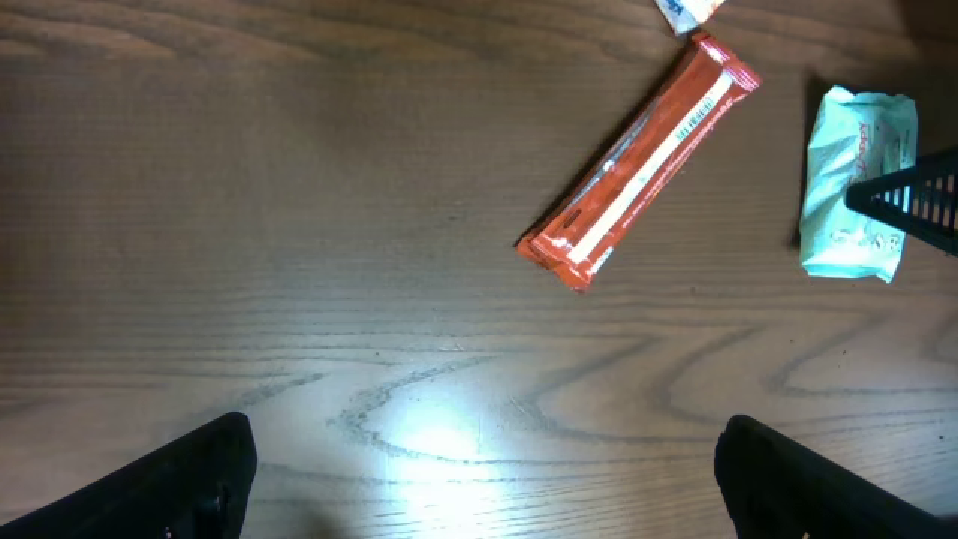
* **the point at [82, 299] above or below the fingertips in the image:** Above.
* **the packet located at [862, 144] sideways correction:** Right 26.4 cm.
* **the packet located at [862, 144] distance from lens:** 33.3 cm.
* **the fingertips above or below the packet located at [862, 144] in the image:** Below.
